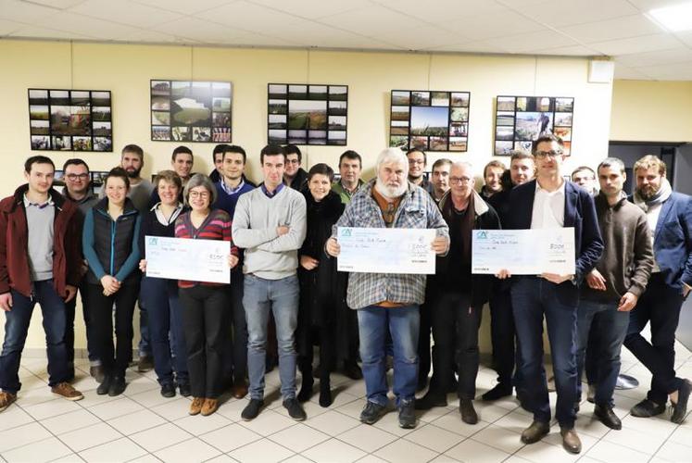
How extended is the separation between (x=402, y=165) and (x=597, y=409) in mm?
2091

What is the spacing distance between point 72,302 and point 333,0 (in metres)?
2.92

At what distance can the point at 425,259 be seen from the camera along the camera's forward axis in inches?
117

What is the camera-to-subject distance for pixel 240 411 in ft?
11.2

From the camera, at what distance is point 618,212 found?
10.3 ft

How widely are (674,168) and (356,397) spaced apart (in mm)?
5840

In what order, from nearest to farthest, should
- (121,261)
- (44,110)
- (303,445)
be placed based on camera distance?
(303,445) → (121,261) → (44,110)

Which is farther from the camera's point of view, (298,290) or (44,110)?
(44,110)

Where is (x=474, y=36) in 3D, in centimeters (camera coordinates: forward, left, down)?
(413, -105, -159)

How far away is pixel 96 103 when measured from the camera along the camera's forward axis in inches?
178

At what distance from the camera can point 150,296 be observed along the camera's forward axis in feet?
11.7

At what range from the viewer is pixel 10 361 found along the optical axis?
11.5 ft

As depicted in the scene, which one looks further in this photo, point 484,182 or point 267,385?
point 484,182

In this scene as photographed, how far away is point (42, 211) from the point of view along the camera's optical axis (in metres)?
3.49

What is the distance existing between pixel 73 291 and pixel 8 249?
1.65 ft

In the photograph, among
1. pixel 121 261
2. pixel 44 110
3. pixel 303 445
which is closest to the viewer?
pixel 303 445

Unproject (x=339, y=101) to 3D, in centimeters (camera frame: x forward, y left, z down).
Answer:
(459, 6, -118)

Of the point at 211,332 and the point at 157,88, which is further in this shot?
the point at 157,88

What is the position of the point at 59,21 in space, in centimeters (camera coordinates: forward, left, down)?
(390, 221, -162)

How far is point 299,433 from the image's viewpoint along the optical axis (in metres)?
3.12

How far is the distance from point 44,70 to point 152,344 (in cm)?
270

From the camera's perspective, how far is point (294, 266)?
327cm

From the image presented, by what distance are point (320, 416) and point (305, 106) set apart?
2.66 metres
